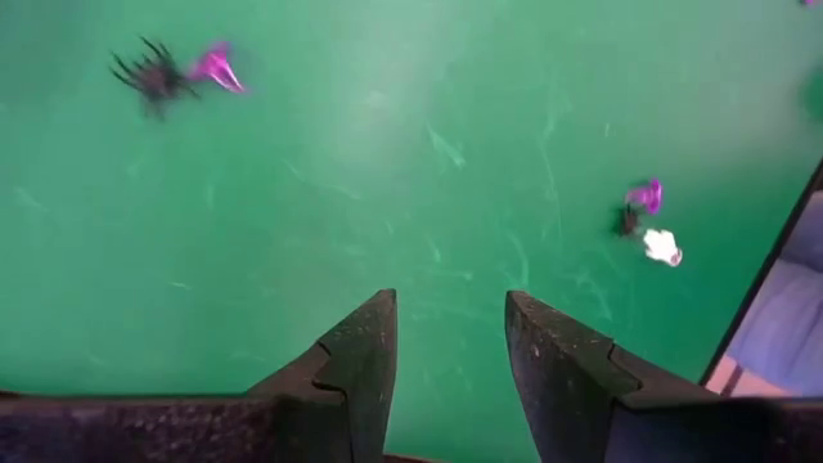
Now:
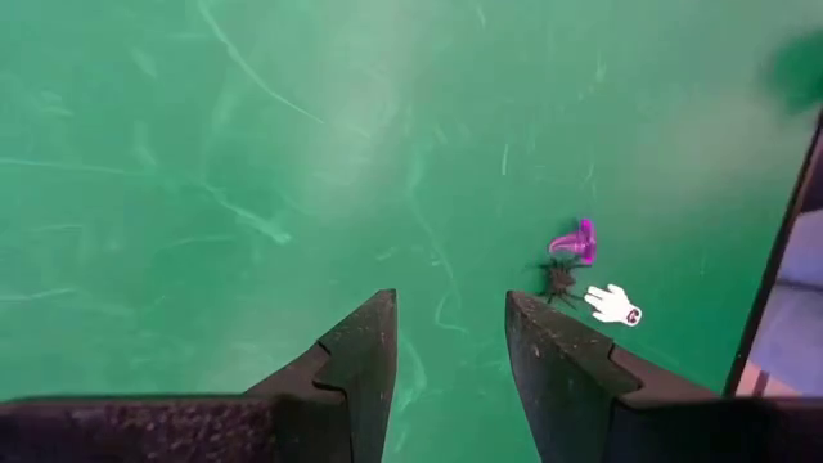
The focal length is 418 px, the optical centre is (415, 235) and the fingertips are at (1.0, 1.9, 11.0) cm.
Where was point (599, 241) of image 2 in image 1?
[662, 196]
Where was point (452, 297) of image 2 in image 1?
[555, 223]
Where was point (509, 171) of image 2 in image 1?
[609, 134]
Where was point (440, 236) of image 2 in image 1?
[554, 173]
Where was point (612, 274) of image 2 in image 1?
[666, 223]
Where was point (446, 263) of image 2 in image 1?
[556, 196]
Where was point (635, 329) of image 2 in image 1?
[675, 269]
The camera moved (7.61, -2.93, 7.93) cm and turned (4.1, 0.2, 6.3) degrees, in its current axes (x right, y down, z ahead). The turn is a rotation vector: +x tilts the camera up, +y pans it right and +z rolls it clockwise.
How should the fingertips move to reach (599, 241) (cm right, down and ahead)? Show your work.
In image 1: (662, 196)
Lens distortion: small
Without the rotation = (662, 196) rotated by (-4.1, -0.2, -6.3) degrees = (654, 199)
Shift in x = 654 − 599 = 55 px
Pixels from centre = 654 − 415 = 239 px
Depth = (focal length × move right − pixels from centre × move ahead) ÷ shift = (418 × 7.61 − 239 × 7.93) ÷ 55 = (3180.98 − 1895.27) ÷ 55 = 1285.71 ÷ 55 = 23.4 cm
Right of the camera = (x − centre x) × depth ÷ focal length = (599 − 415) × 23.4 ÷ 418 = 10.3 cm
Down from the camera = (y − centre y) × depth ÷ focal length = (241 − 235) × 23.4 ÷ 418 = 0.3 cm
From the fingertips = (right, down, depth) − fingertips = (10.3, 0.3, 23.4) − (1.0, 1.9, 11.0) = (9.3, -1.6, 12.4) cm
Between the fingers? no
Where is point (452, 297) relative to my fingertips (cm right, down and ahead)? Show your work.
In image 1: (555, 223)
Lens distortion: small
Without the rotation = (555, 223) rotated by (-4.1, -0.2, -6.3) degrees = (553, 238)
Shift in x = 553 − 452 = 101 px
Pixels from centre = 553 − 415 = 138 px
Depth = (focal length × move right − pixels from centre × move ahead) ÷ shift = (418 × 7.61 − 138 × 7.93) ÷ 101 = (3180.98 − 1094.34) ÷ 101 = 2086.64 ÷ 101 = 20.7 cm
Right of the camera = (x − centre x) × depth ÷ focal length = (452 − 415) × 20.7 ÷ 418 = 1.8 cm
Down from the camera = (y − centre y) × depth ÷ focal length = (297 − 235) × 20.7 ÷ 418 = 3.1 cm
From the fingertips = (right, down, depth) − fingertips = (1.8, 3.1, 20.7) − (1.0, 1.9, 11.0) = (0.8, 1.2, 9.7) cm
Between the fingers? no
